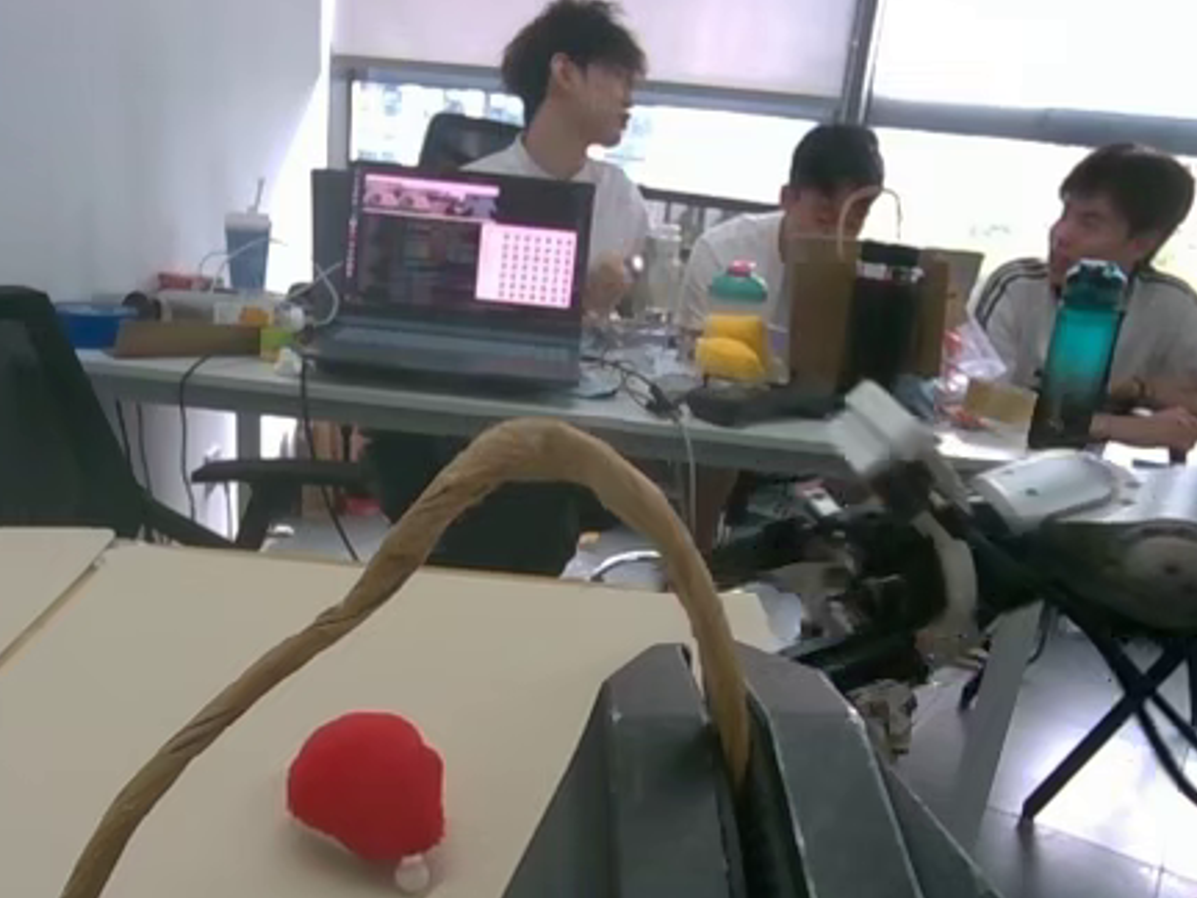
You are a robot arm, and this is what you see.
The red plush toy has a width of six centimetres.
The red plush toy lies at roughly forty-three centimetres from the camera.
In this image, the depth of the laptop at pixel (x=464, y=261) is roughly one hundred forty-three centimetres.
